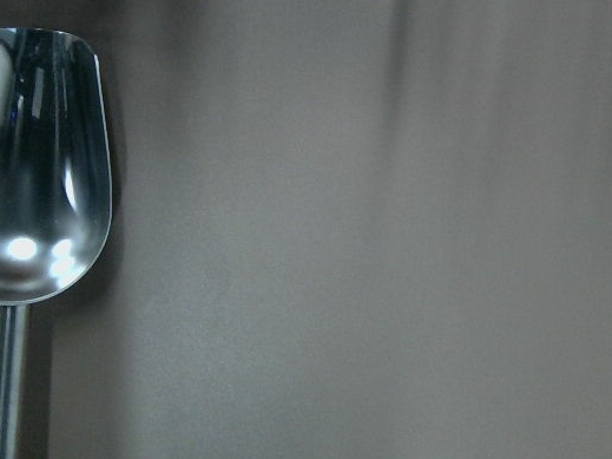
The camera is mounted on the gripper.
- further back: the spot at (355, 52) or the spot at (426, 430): spot at (426, 430)
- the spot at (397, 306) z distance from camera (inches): 14.3
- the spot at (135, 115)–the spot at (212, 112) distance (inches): 1.8
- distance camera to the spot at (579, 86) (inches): 13.7
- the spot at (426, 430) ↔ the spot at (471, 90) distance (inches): 9.1
